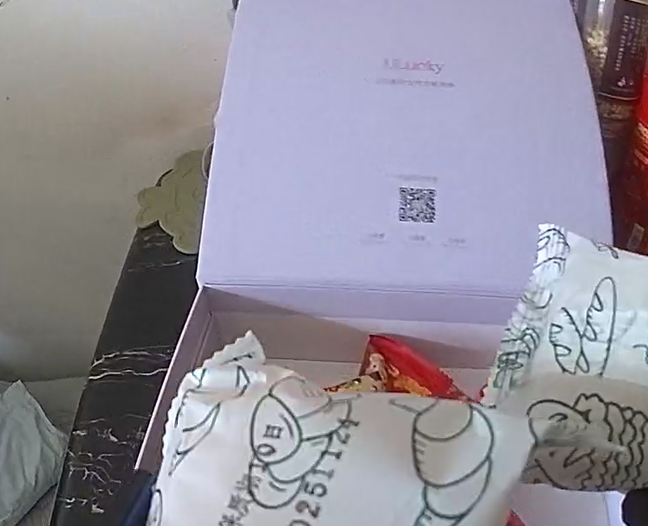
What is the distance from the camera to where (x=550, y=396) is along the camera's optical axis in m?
0.109

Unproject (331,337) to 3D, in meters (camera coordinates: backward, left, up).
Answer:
(-0.290, -0.004, -0.041)

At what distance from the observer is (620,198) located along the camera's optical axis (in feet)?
1.124

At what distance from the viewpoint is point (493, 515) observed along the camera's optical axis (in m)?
0.072

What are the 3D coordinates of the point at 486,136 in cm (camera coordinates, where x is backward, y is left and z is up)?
(-28.4, -9.1, 7.3)

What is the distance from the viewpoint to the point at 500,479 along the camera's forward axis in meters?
0.075

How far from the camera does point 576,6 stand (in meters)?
0.304

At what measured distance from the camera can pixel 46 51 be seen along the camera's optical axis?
437mm

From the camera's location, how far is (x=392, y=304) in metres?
0.272

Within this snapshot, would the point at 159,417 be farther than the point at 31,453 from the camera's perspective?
No

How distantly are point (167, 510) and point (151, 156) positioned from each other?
1.597 feet

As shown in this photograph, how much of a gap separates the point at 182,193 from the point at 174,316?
0.152m

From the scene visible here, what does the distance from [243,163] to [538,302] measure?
7.77 inches

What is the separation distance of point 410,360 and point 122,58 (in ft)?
1.268

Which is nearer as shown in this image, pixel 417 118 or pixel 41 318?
pixel 417 118

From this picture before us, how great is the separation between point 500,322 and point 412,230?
0.068 metres

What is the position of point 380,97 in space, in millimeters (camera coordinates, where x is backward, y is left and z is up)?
(-294, -32, 95)

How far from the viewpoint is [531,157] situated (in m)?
0.279

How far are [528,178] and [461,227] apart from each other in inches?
1.99

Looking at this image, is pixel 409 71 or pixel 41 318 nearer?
pixel 409 71

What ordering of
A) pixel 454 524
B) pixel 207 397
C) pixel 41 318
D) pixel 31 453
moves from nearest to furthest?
1. pixel 454 524
2. pixel 207 397
3. pixel 31 453
4. pixel 41 318

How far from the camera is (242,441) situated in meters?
0.086

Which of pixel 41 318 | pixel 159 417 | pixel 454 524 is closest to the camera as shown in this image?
pixel 454 524
